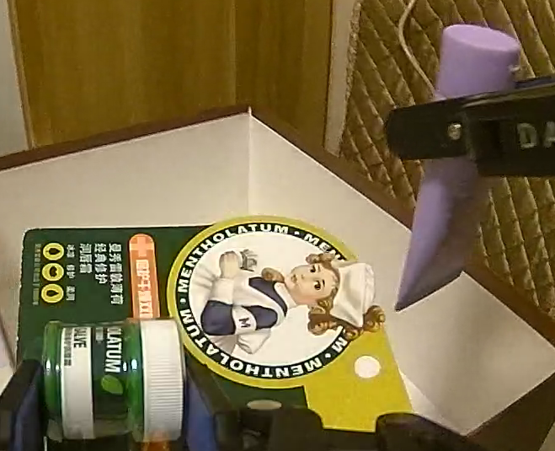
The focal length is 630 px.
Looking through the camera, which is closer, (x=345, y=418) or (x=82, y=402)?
(x=82, y=402)

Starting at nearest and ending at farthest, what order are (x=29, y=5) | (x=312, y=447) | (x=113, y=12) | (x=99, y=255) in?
(x=312, y=447)
(x=99, y=255)
(x=29, y=5)
(x=113, y=12)

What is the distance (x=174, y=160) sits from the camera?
491 millimetres

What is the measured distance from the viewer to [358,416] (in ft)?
0.546

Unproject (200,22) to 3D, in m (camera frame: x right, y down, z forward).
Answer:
(-0.089, -0.254, 0.756)

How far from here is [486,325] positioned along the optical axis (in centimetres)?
33.8

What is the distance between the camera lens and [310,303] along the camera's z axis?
7.47 inches

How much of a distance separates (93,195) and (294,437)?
403mm

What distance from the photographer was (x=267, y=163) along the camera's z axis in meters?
0.511

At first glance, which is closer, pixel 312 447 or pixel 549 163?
pixel 312 447

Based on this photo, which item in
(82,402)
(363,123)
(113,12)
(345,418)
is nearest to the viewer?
(82,402)

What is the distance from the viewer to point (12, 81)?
2.083 feet

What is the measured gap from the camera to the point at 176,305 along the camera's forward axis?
0.181 meters

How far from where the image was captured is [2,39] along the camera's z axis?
61.6 centimetres

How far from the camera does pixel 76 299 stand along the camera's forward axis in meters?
0.176

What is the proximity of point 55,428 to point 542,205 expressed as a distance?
2.221ft

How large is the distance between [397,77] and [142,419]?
737mm

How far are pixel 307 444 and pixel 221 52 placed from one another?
2.509 feet

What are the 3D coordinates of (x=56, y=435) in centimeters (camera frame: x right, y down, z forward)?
(-5.0, 4.9, 13.4)

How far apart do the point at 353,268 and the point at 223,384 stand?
0.193 ft

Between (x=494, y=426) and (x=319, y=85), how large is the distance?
31.11 inches

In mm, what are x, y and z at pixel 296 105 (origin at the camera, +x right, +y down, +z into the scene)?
(33, -183, 960)
